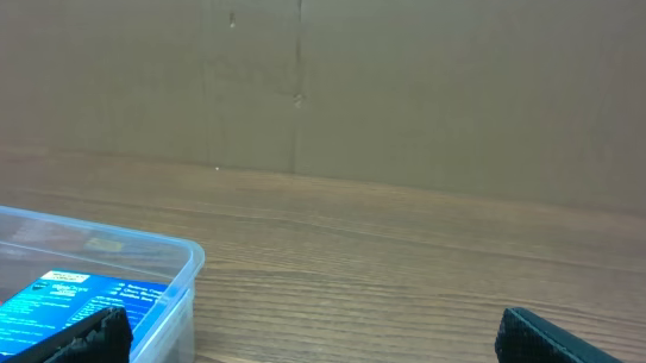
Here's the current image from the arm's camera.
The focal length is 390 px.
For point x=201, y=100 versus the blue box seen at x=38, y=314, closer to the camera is the blue box seen at x=38, y=314.
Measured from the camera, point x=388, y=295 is 388 mm away.
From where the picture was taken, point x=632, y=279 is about 444 mm away.
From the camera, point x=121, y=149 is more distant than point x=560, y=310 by 277 mm.
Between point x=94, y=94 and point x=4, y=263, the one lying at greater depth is point x=94, y=94.
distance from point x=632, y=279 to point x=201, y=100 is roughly 617 mm
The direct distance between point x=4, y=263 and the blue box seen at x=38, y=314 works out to 130 mm.
